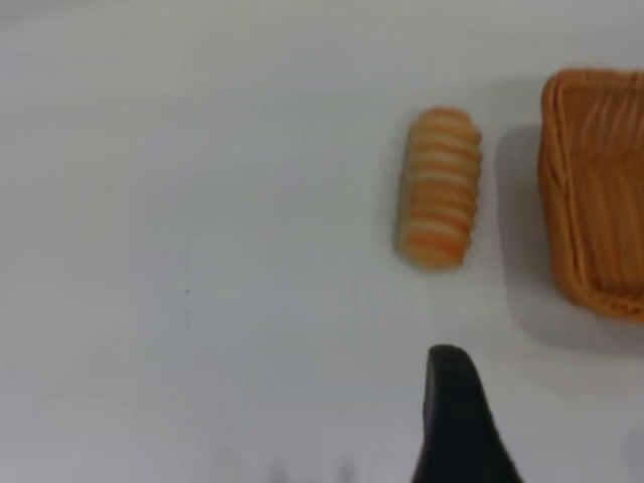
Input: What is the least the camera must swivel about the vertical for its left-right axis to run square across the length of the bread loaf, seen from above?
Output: About 7°
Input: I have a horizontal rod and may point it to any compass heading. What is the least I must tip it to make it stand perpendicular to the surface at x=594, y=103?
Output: About 11°
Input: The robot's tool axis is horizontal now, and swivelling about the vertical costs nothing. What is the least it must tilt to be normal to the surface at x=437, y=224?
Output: About 85°
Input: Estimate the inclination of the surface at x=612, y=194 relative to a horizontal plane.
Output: About 2°
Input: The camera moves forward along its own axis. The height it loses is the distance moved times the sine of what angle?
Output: About 68°
